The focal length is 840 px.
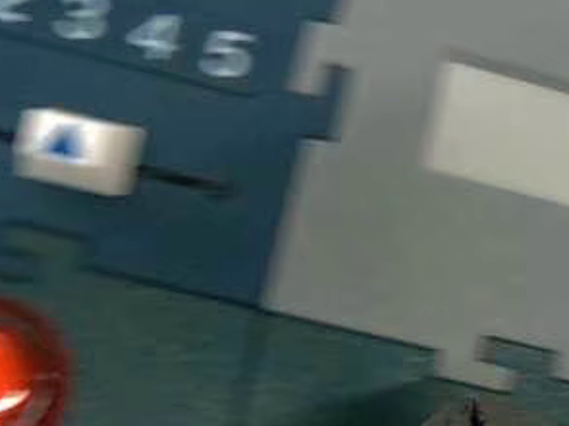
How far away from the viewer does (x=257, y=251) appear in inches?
6.70

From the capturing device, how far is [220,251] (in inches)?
6.71

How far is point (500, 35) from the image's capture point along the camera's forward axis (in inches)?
6.99

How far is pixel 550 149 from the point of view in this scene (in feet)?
0.569

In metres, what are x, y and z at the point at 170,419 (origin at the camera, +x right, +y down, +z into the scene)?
(-0.022, 0.040, 0.165)

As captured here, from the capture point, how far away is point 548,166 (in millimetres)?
173

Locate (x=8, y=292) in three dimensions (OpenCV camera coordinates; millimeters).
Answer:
(-52, 16, 169)

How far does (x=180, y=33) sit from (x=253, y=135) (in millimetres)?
25

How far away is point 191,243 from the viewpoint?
0.171 meters

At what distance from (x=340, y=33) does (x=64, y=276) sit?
0.074 m

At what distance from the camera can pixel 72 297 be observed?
169 millimetres

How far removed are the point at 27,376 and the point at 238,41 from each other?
0.254ft

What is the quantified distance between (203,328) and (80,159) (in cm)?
3.9

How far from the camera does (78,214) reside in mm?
172

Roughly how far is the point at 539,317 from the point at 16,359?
0.102 metres

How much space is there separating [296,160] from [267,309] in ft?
0.101

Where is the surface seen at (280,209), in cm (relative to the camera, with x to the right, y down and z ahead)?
(0.0, -0.1, 17.2)

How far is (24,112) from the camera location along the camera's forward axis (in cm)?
17.5
